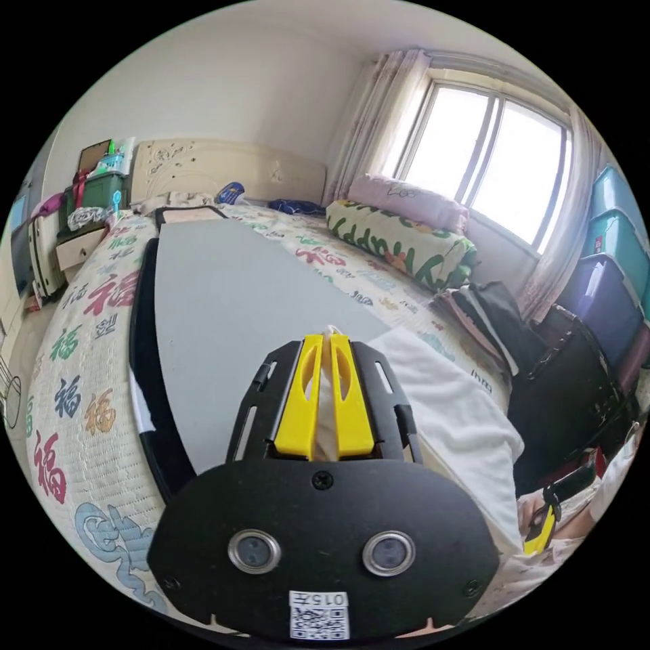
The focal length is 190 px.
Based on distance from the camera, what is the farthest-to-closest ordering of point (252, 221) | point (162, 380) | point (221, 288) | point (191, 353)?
point (252, 221)
point (221, 288)
point (191, 353)
point (162, 380)

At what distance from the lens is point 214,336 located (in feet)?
0.993

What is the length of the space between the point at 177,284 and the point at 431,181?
2250 mm

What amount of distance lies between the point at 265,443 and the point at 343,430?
0.098ft

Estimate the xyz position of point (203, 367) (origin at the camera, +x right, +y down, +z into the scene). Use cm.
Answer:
(-19.3, 5.5, 25.2)

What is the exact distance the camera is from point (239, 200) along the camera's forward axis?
1470 mm

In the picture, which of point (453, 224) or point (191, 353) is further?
point (453, 224)

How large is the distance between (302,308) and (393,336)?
22.0cm

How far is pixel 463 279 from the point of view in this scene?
896mm

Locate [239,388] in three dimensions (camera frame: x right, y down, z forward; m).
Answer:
(-0.128, 0.083, 0.248)

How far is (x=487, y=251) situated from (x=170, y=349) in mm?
1780

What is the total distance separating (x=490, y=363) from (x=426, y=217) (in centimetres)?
87.4

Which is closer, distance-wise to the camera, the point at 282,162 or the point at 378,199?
the point at 378,199

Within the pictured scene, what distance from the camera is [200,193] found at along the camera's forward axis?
118.5 cm

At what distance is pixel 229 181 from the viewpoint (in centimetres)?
138.4

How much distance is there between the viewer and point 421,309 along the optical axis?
0.701 meters

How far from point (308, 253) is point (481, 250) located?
131.8cm

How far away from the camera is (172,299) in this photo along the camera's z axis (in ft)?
1.097

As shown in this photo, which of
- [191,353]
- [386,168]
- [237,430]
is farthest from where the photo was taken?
[386,168]

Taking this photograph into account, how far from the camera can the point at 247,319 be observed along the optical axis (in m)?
0.361

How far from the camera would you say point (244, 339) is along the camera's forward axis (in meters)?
0.320

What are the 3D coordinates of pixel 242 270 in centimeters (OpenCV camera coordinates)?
(-25.5, -17.8, 50.8)

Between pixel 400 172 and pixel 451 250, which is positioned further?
pixel 400 172
